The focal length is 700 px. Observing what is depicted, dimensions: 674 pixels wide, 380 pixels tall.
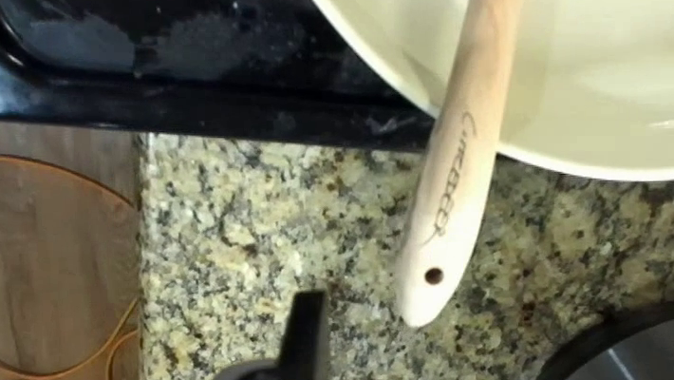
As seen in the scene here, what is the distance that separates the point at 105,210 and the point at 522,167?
1067 mm

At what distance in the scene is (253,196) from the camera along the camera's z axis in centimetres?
36.0

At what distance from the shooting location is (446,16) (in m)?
0.247

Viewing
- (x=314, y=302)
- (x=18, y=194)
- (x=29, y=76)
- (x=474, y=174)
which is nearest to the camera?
(x=314, y=302)

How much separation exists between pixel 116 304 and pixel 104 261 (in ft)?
0.302

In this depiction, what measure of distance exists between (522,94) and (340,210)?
13.9cm

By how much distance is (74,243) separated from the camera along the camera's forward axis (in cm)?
131.3

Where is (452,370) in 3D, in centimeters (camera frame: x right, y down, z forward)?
(6.9, 10.8, 40.6)

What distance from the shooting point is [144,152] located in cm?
35.1

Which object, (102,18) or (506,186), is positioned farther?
(506,186)

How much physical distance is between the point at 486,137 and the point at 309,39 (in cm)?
10.1

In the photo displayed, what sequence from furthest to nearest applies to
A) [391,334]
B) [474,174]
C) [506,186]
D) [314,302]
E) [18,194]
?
[18,194] → [391,334] → [506,186] → [474,174] → [314,302]

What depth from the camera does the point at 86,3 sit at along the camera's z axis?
0.272m

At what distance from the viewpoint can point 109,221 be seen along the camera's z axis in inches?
51.33

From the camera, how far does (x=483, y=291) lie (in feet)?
1.272

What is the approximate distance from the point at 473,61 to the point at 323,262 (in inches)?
7.66

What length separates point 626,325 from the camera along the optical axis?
37.6 cm

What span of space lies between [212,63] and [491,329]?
0.222 m

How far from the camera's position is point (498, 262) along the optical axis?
0.382 metres

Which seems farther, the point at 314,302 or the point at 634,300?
the point at 634,300

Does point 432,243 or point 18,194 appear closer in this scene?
point 432,243

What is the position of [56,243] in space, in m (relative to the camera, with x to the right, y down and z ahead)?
(-0.509, 0.101, 1.311)

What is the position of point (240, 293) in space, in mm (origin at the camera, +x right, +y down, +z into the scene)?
(-52, 56, 380)
